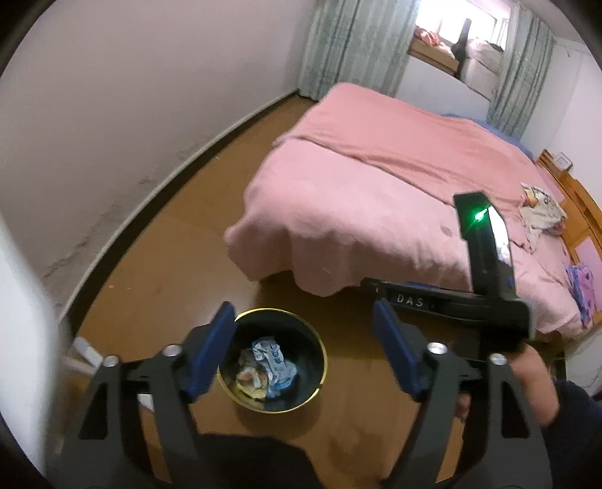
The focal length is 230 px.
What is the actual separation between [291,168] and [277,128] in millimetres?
1332

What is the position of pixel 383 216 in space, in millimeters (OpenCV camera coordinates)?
(178, -59, 480)

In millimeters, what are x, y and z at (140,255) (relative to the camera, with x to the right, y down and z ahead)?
(-635, 47, 752)

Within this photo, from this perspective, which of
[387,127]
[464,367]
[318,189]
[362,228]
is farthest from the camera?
[387,127]

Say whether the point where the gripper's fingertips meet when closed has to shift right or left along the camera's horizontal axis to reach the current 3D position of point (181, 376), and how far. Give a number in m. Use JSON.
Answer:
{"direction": "left", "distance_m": 0.046}

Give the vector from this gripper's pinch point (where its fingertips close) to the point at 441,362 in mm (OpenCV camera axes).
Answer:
(54, 11, -62)

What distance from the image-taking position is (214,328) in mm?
98

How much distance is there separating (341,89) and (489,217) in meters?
1.60

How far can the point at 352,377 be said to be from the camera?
2.119ft

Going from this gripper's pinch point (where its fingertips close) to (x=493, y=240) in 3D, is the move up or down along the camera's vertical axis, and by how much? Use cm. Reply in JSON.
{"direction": "up", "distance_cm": 3.7}

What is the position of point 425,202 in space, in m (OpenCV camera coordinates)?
(0.378, -0.128, 0.631)

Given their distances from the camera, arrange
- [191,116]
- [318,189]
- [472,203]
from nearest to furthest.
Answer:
[472,203], [318,189], [191,116]

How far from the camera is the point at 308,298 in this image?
805 millimetres

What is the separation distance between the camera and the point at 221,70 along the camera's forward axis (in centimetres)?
90.3

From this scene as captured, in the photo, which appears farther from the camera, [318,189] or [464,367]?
[318,189]

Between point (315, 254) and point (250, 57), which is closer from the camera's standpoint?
point (315, 254)

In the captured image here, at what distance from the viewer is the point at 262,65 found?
1289mm

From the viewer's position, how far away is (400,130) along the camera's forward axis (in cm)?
102.0

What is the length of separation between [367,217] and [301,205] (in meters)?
0.14

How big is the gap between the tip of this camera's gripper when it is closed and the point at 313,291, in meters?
0.42

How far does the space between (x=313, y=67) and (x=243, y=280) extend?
96.50 inches

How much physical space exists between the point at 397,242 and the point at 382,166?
35.3 cm

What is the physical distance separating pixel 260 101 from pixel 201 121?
2.581 feet

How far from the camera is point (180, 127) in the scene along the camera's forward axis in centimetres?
84.2

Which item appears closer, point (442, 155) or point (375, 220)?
point (375, 220)

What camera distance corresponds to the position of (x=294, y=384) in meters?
0.57

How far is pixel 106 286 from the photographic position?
2.064 feet
